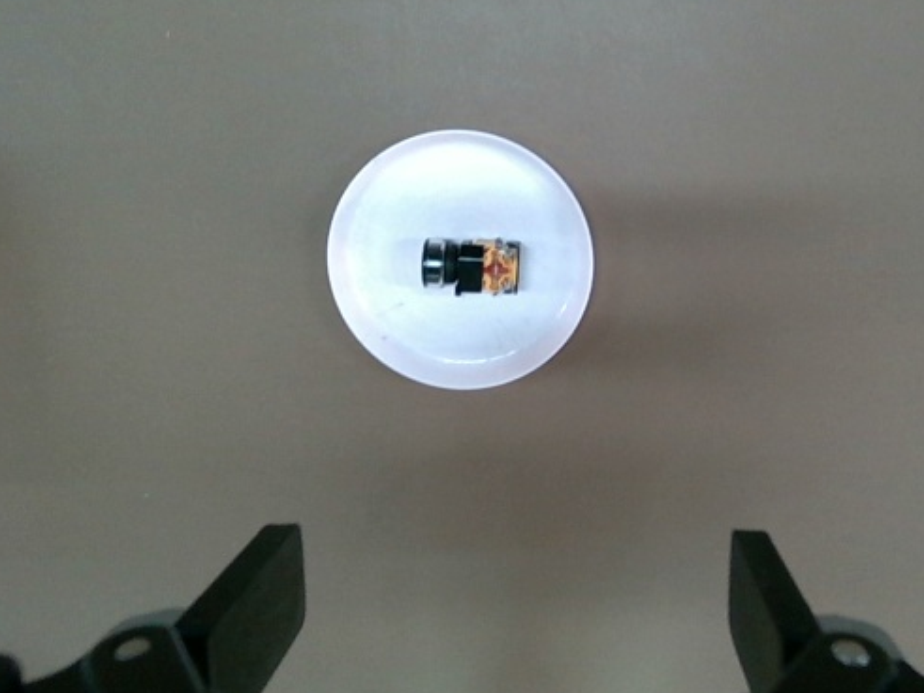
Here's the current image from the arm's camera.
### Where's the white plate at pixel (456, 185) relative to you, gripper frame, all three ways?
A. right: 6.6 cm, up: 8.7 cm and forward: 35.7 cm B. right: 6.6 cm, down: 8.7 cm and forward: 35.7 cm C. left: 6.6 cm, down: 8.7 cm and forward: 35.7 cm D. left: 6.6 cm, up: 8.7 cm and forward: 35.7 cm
D. left: 6.6 cm, up: 8.7 cm and forward: 35.7 cm

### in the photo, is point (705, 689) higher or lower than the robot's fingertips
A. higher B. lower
B. lower

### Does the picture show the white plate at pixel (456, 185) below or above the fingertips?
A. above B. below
A. above

